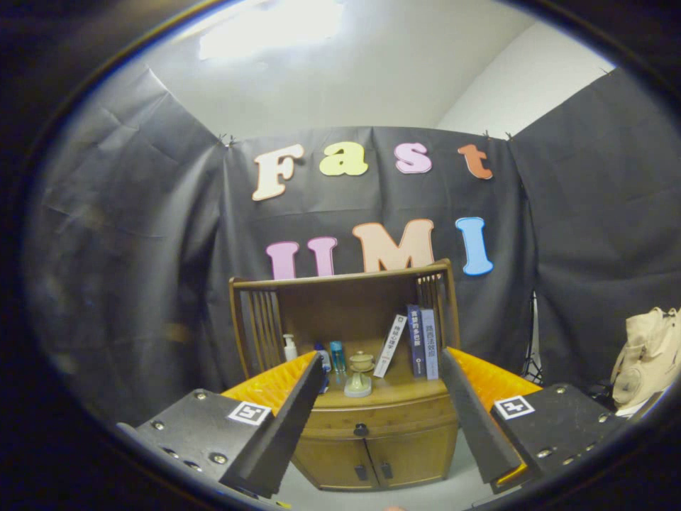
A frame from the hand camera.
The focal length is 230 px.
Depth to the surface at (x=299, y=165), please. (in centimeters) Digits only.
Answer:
109.6
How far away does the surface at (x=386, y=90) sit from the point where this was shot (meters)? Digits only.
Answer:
1.771
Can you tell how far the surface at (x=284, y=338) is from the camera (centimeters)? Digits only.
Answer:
79.6
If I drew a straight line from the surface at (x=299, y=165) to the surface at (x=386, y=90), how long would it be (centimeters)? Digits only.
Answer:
169.2
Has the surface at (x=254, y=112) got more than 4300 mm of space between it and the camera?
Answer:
No.
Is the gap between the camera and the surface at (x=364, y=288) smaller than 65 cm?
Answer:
No.
